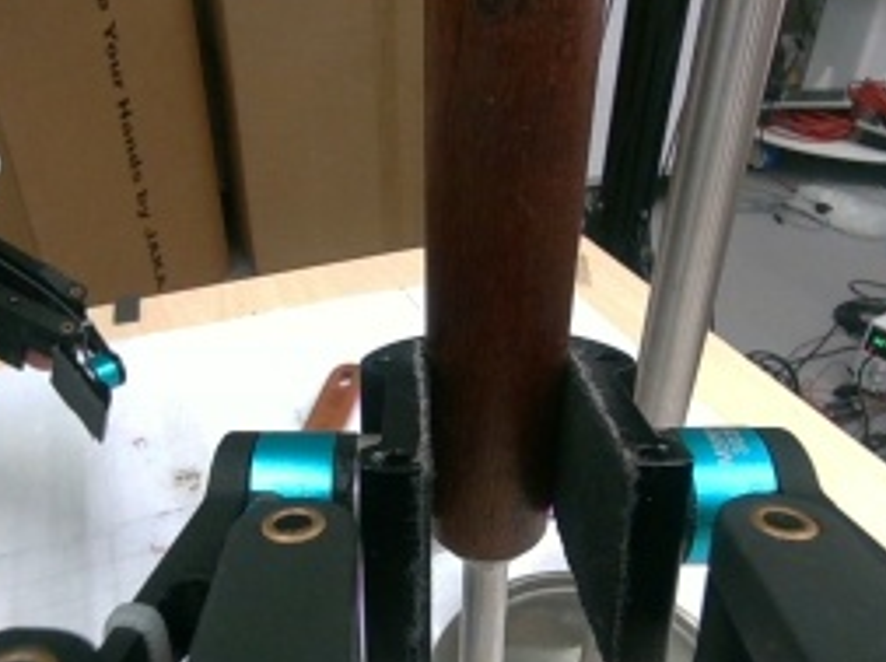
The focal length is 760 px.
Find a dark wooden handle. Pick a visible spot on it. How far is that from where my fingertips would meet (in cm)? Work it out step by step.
Where the fingertips would meet: at (474, 416), depth ≈ 11.2 cm
Dark wooden handle: at (513, 5), depth ≈ 7.4 cm
Forward = object depth - fingertip depth = 7.4 - 11.2 = -3.8 cm
Right of the fingertips ≈ 0.1 cm
Down from the fingertips ≈ -4.2 cm
Total distance = √(forward² + right² + down²) = √((-3.8)² + 0.1² + (-4.2)²) = 5.7 cm
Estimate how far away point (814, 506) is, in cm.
6.9
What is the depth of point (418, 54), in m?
1.839
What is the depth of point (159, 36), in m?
1.538
